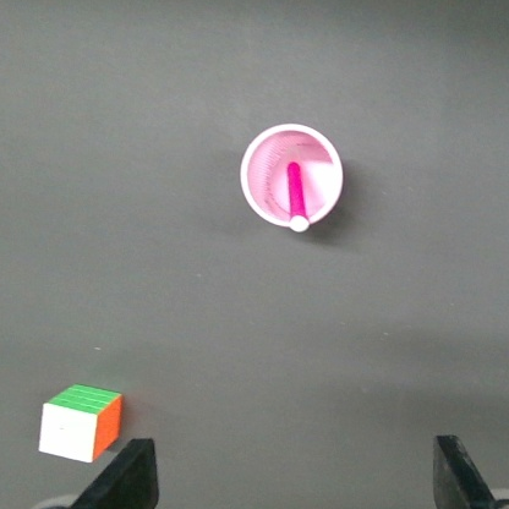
### Question for the scene: gripper goes 100 mm ahead in its facing direction — is the pink marker still beyond it? True or false?
True.

### Teleop check: in the wrist view, should I jog up or down to line up with the pink marker, and how far (mm)?
up by 97

